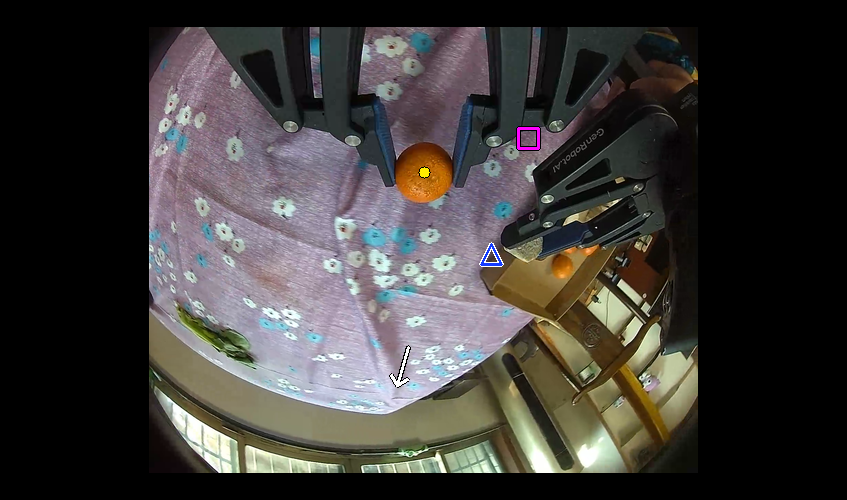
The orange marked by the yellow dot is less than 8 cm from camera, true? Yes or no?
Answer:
No
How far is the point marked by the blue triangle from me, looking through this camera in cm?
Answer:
25.5 cm
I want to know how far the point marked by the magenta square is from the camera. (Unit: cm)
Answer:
19.2 cm
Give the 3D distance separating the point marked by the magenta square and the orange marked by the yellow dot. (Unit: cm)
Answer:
15.8 cm
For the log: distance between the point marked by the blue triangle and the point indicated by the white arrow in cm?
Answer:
32.8 cm
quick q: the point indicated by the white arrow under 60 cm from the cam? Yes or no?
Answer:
Yes
